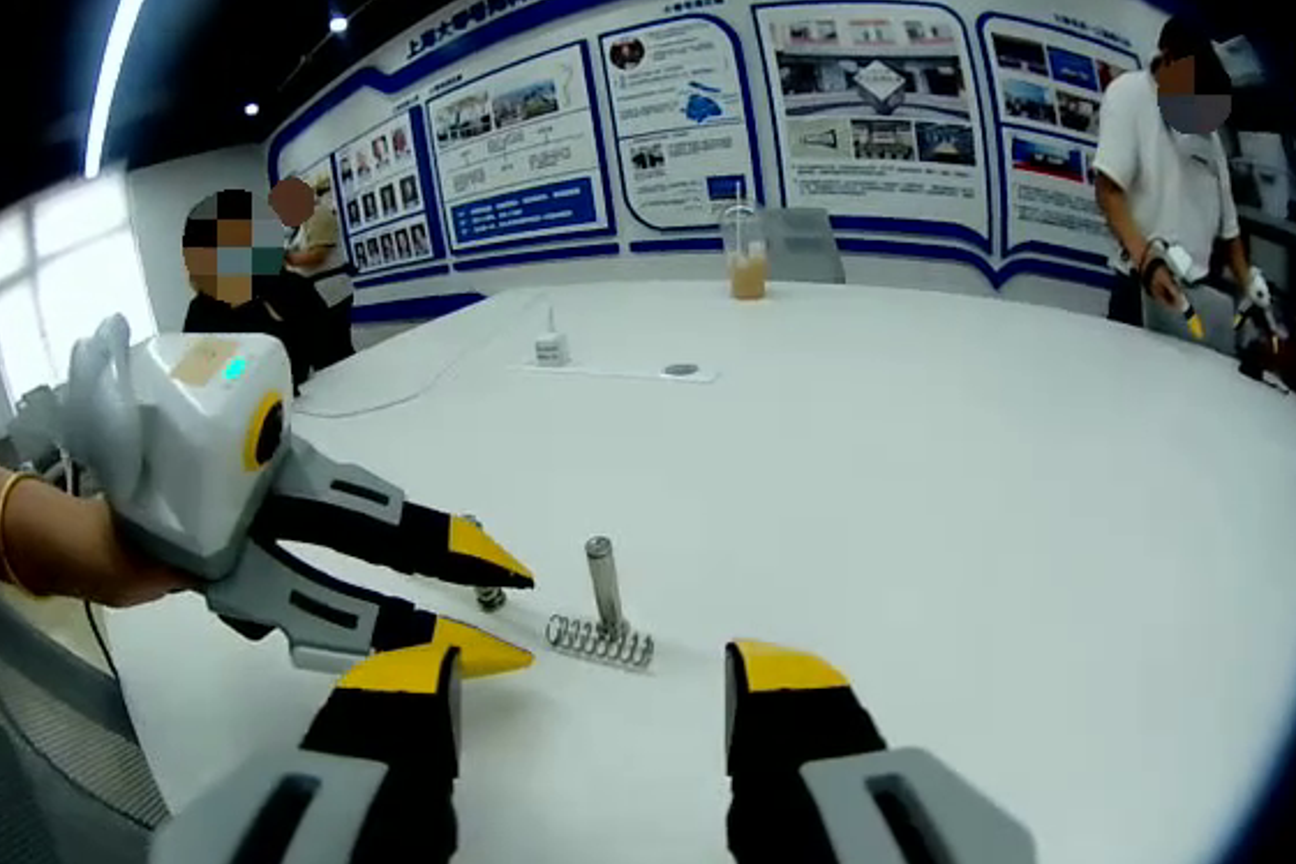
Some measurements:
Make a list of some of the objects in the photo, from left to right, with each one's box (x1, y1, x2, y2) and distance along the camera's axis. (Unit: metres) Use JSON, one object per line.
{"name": "metal spring", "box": [545, 615, 654, 670], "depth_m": 0.224}
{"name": "gray mesh chair", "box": [765, 208, 846, 284], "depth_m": 1.596}

